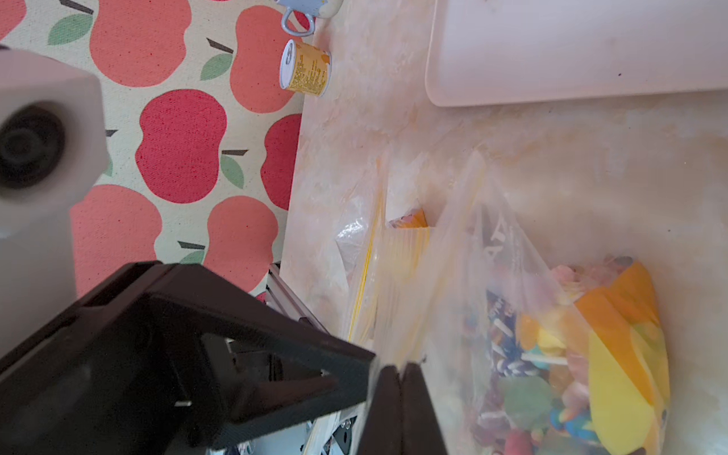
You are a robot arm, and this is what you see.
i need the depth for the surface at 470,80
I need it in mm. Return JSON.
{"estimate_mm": 315}
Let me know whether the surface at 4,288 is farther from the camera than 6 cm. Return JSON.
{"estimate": true}
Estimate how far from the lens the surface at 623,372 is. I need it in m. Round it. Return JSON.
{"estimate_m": 0.14}
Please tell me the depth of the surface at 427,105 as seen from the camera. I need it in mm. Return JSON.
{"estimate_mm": 371}
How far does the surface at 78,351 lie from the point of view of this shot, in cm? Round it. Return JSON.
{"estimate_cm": 10}
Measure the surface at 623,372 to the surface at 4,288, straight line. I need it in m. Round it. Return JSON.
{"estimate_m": 0.19}
